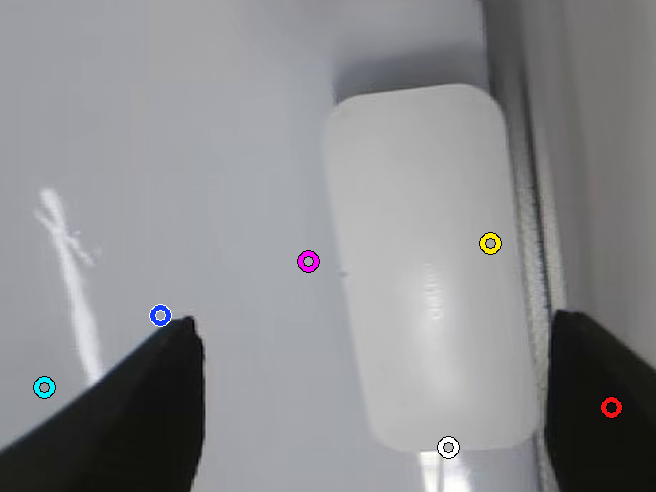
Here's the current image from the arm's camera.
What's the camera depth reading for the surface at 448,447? 25.7 cm
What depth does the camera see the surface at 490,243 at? 24.5 cm
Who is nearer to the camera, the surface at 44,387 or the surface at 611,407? The surface at 611,407
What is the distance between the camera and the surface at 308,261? 27.5 cm
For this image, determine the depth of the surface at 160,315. 29.6 cm
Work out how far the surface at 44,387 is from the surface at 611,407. 28.1 cm
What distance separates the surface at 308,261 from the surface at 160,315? 6.9 cm
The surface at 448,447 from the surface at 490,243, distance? 7.7 cm
